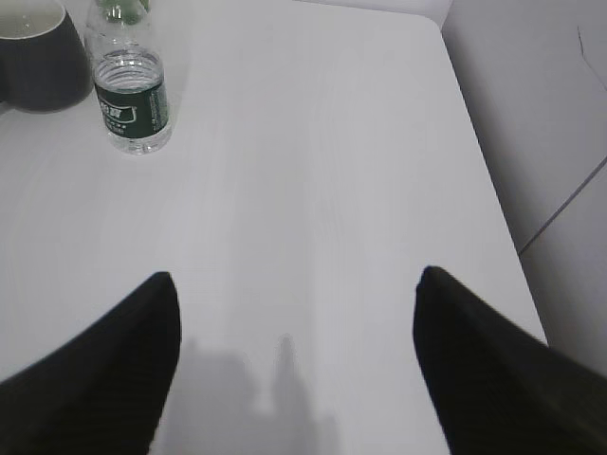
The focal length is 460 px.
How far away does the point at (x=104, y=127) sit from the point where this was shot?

about 45.0 centimetres

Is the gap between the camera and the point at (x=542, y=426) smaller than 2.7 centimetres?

no

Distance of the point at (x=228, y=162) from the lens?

about 43.9 centimetres

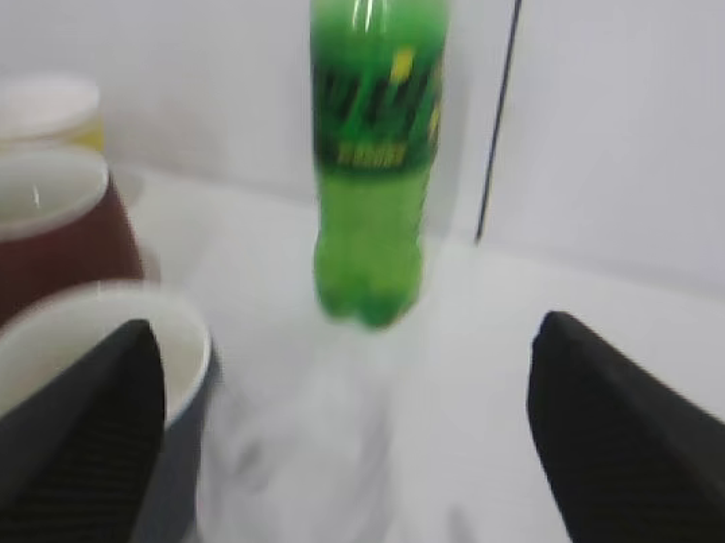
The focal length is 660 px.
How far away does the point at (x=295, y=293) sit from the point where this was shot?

about 36.6 centimetres

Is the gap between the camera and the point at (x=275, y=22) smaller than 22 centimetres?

no

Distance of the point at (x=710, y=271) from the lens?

about 35.7 centimetres

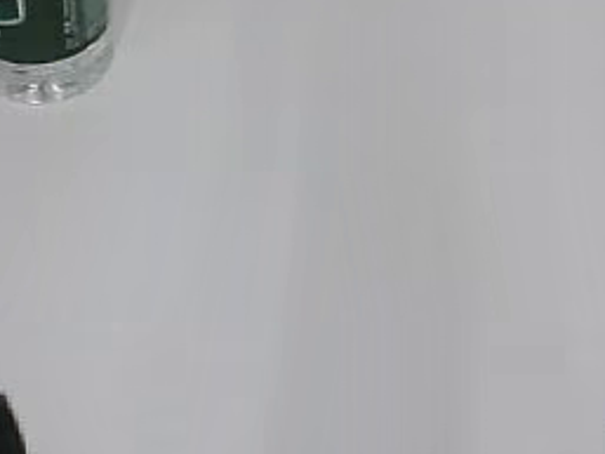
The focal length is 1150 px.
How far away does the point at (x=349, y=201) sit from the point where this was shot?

about 42.6 centimetres

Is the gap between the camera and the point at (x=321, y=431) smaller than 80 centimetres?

yes

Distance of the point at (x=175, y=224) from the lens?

about 41.6 centimetres

